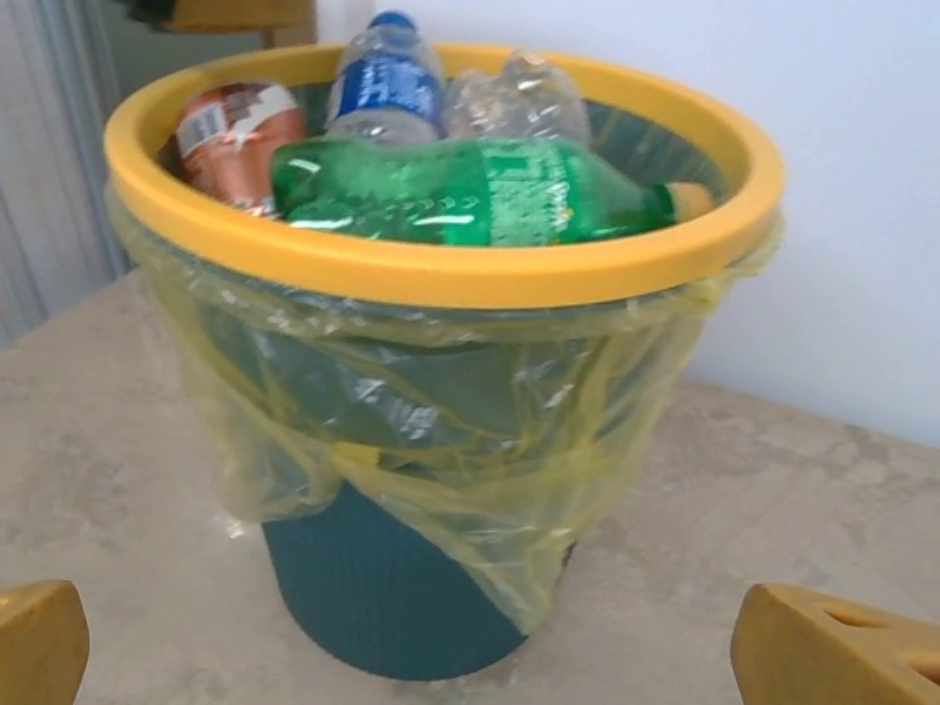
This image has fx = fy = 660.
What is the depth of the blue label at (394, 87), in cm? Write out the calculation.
Real size ≈ 4.8 cm
Edge pixels: (335, 84), (441, 90)
Size in pixels = sqrt((441 - 335)^2 + (90 - 84)^2) = 106 px
Depth = focal length * real size / size in pixels = 660 * 4.8 / 106 = 29.9 cm
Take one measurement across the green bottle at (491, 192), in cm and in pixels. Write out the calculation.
Real size ≈ 15.5 cm
Edge pixels: (274, 192), (706, 192)
Size in pixels = 706 - 274 = 432 px
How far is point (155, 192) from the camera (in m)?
0.211
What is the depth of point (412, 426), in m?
0.223
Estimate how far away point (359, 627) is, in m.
0.358
